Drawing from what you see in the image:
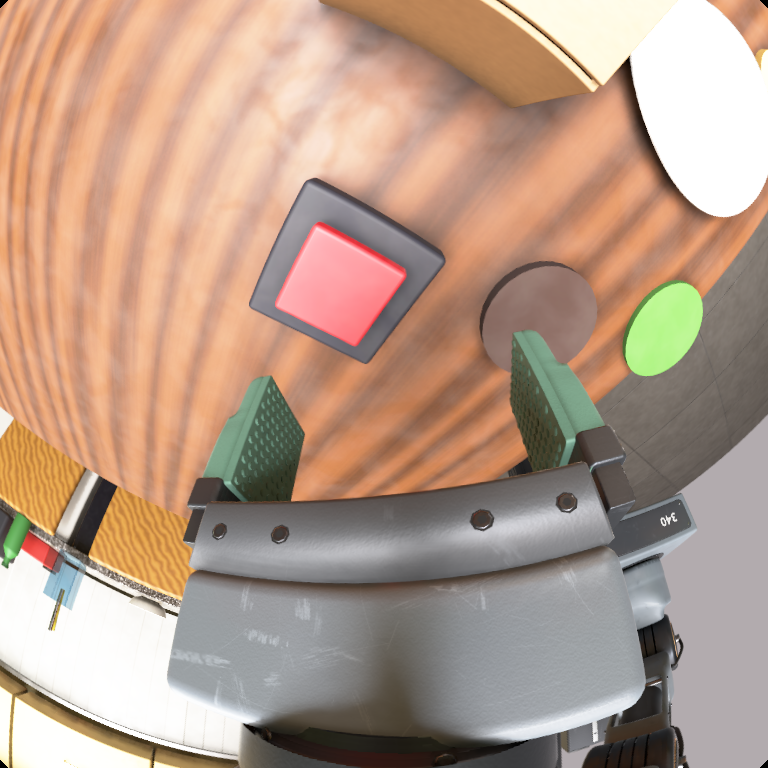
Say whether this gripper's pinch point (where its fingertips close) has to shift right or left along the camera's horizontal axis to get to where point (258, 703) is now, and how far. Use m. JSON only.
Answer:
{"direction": "left", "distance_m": 0.027}

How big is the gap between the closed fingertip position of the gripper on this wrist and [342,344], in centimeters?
10.0

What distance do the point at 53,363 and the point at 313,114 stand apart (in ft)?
1.36

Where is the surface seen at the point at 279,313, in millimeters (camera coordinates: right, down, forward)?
(-69, -47, 204)

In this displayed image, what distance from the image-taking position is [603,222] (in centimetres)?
17.0

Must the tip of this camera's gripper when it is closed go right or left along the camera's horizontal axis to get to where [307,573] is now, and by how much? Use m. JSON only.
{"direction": "left", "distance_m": 0.020}

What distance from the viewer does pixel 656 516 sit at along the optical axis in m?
0.36

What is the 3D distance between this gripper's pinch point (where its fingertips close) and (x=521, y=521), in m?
0.08

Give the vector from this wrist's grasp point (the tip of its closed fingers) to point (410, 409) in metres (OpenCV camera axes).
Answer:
(0.019, 0.021, 0.159)

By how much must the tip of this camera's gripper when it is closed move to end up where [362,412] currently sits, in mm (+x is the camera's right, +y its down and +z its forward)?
(-24, 24, 162)

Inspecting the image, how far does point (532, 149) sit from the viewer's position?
145 millimetres

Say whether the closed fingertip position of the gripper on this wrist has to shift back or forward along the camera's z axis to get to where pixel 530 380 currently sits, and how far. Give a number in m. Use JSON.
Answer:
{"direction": "back", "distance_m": 0.032}

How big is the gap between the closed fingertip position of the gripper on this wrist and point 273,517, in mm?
76

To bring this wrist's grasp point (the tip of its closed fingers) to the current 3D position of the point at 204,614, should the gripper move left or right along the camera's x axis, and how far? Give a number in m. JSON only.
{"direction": "left", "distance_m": 0.043}

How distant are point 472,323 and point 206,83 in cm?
25.0

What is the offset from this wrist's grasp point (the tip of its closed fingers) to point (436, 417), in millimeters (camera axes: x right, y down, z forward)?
(44, 29, 165)

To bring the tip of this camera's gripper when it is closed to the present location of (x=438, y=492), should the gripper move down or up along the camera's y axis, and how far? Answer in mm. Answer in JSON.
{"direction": "down", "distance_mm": 20}

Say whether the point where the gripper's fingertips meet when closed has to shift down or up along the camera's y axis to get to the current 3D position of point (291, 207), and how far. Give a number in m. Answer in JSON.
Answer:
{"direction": "up", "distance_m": 0.103}

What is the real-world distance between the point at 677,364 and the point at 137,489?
208.5 centimetres

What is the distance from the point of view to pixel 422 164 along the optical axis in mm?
158
